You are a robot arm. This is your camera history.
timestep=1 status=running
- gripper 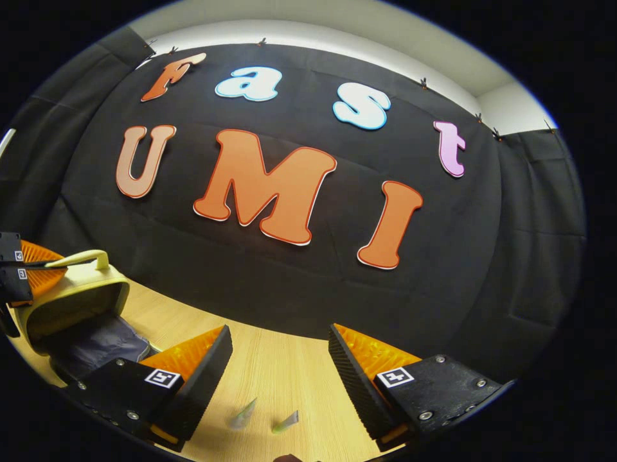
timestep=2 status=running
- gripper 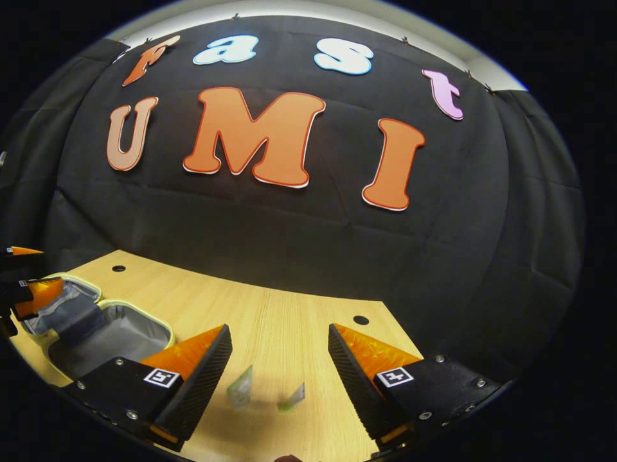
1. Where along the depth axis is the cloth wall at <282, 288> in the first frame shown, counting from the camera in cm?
60.7 cm
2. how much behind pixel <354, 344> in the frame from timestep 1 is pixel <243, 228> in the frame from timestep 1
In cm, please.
45.2 cm
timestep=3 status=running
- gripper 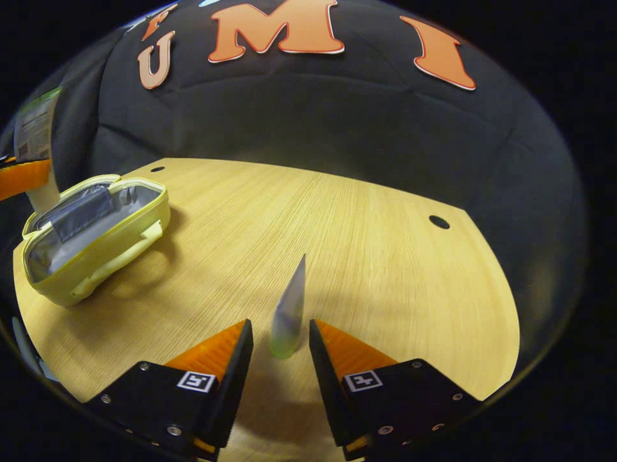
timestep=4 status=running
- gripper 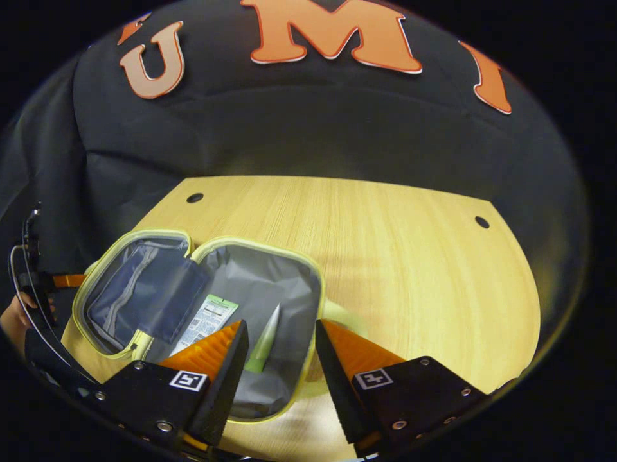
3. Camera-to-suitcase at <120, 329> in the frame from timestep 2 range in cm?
24.9 cm
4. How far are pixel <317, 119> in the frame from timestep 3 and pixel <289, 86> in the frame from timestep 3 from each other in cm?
11.9 cm
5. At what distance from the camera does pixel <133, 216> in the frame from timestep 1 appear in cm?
52.6 cm
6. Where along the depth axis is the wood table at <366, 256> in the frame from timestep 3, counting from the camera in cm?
29.1 cm
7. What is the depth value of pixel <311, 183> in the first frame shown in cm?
55.8 cm
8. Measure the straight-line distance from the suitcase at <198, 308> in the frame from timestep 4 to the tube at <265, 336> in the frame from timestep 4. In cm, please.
11.4 cm
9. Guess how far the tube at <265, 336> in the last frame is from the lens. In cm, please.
24.5 cm
